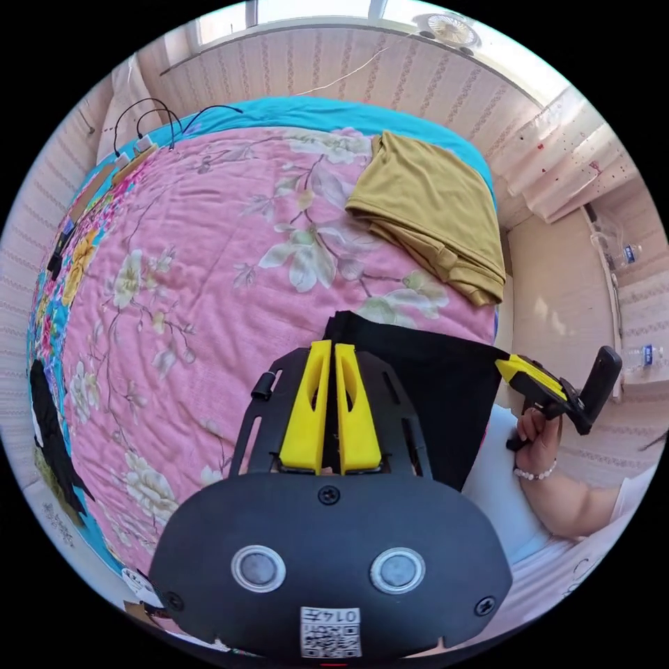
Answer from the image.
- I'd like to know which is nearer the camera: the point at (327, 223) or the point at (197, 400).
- the point at (197, 400)
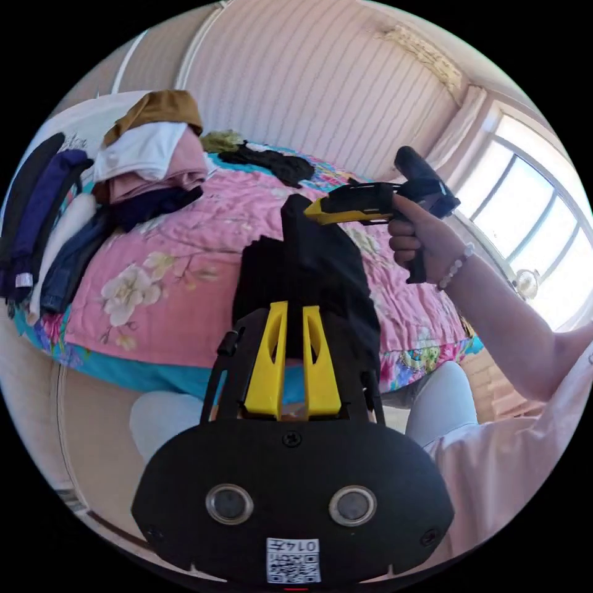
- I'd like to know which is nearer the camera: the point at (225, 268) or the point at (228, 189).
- the point at (225, 268)
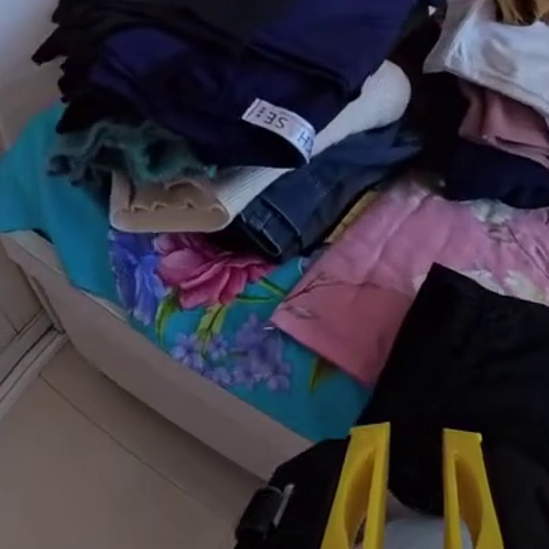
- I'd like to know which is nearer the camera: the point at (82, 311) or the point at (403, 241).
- the point at (403, 241)
